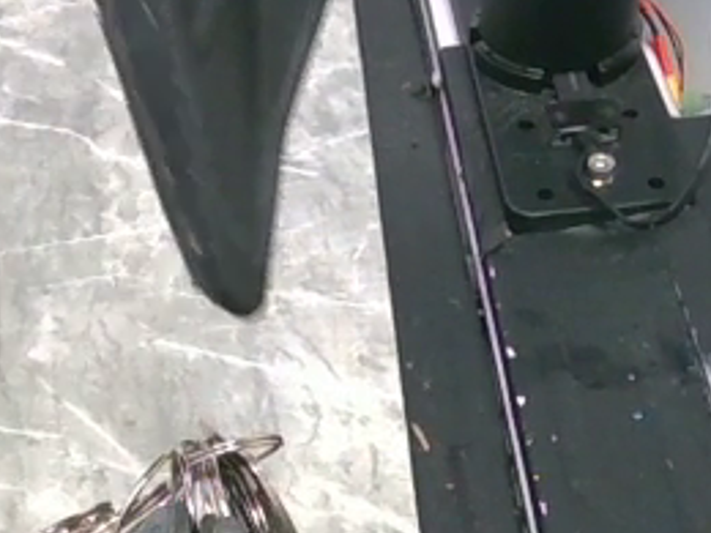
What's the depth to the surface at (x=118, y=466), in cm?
34.8 cm from the camera.

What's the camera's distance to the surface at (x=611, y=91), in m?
Around 0.450 m.

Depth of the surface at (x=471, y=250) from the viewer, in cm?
41.3 cm.

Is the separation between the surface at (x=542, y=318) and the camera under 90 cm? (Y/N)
Y

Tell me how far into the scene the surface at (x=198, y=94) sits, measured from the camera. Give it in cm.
Roughly 13.4 cm from the viewpoint.

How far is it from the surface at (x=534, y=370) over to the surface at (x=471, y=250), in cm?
6.5 cm

